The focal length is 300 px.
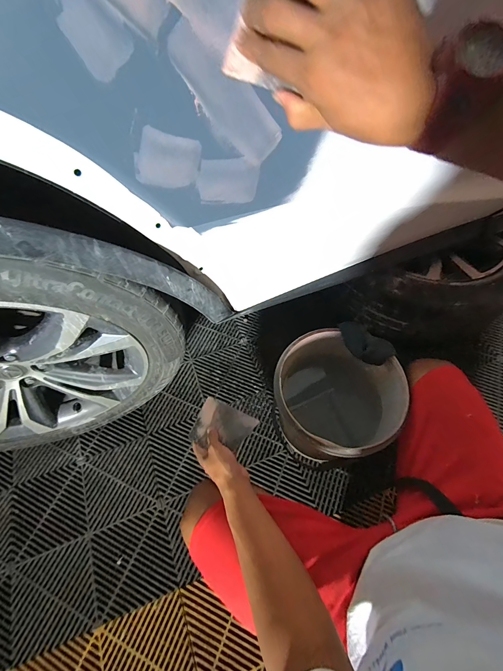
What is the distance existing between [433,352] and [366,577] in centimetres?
69.3

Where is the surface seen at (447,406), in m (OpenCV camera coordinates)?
(0.382, 0.137, 0.576)

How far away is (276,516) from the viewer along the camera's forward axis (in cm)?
51.6

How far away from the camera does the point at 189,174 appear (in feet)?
1.16

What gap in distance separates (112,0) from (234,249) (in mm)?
446

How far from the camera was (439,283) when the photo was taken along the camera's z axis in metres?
0.87

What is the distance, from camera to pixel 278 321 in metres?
1.07

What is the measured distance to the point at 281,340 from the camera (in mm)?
1065

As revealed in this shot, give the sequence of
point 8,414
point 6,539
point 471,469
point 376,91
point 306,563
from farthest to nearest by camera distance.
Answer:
point 6,539 → point 8,414 → point 471,469 → point 306,563 → point 376,91

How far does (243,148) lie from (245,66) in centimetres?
8.0

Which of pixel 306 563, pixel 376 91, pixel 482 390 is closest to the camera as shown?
pixel 376 91

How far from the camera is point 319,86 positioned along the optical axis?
0.24 m

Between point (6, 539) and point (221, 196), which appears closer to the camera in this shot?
point (221, 196)

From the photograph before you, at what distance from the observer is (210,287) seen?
55.4 centimetres

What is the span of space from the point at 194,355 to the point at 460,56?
3.214 ft

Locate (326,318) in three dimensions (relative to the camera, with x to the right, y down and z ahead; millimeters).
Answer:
(263, -59, 1030)

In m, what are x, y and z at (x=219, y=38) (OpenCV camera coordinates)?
(-0.029, -0.267, 0.266)

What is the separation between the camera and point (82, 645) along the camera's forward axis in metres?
0.70

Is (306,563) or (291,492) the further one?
(291,492)

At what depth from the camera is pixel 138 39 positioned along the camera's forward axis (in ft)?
0.80

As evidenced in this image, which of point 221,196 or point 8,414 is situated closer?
point 221,196

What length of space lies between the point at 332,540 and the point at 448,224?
0.64 meters

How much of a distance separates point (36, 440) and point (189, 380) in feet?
1.51
